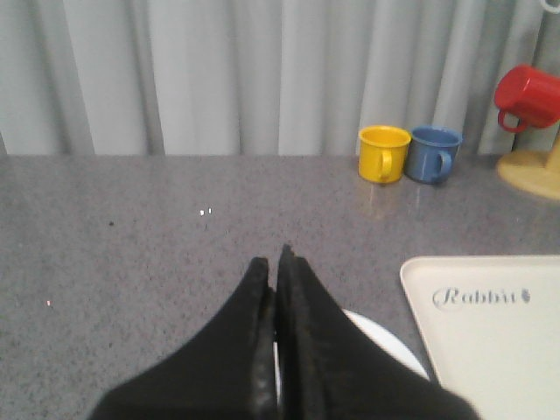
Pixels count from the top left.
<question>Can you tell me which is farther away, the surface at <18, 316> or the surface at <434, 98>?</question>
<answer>The surface at <434, 98>.</answer>
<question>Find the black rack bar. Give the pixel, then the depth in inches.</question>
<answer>I can't answer that: there isn't a black rack bar in the photo.</answer>
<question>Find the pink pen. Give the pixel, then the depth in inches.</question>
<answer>This image doesn't seem to have a pink pen in it.</answer>
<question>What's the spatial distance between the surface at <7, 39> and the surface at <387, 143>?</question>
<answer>23.2 in.</answer>
